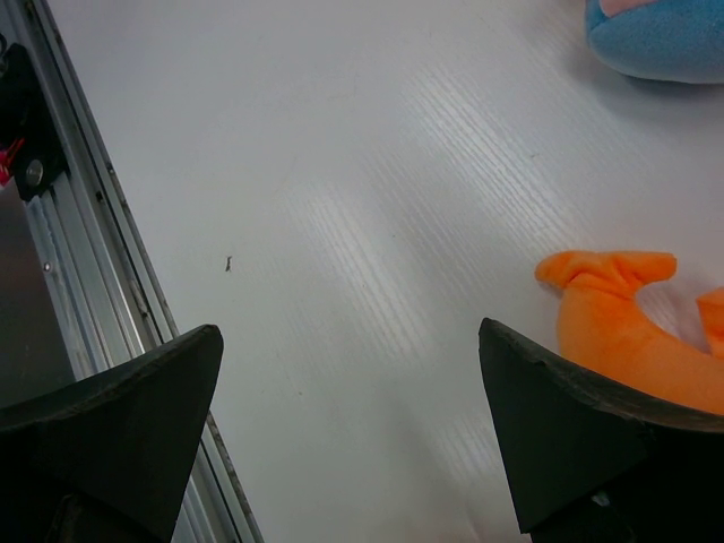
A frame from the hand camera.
Need depth of point <149, 97> from the camera.
1) 10 cm
2) 20 cm
3) 41 cm
Answer: 3
From the camera, how far is point <67, 259>?
1) 6 cm
2) 22 cm
3) 44 cm
4) 11 cm
Answer: 3
What distance separates point <635, 272> from the camera?
1) 9 cm
2) 28 cm
3) 19 cm
4) 13 cm
Answer: 3
Estimate the distance between the camera and point <436, 26>.
1) 50 cm
2) 149 cm
3) 86 cm
4) 29 cm
Answer: 4
Is distance camera to point <471, 333> smaller than 50 cm?
1) Yes
2) No
Answer: 1
Distance of point <447, 286> from the lens?
1) 42 cm
2) 26 cm
Answer: 2
